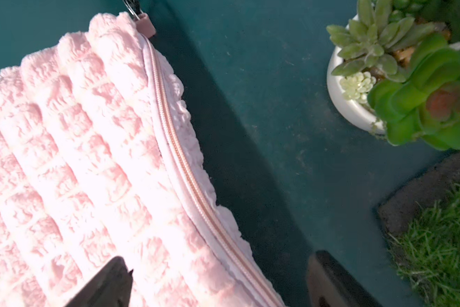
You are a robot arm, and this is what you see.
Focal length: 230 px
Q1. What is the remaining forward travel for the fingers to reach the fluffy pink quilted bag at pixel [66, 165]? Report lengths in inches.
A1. Approx. 2.5 inches.

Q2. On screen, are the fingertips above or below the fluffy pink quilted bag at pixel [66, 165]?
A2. Below.

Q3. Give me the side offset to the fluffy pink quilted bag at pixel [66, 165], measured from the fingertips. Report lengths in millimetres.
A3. 93 millimetres left.

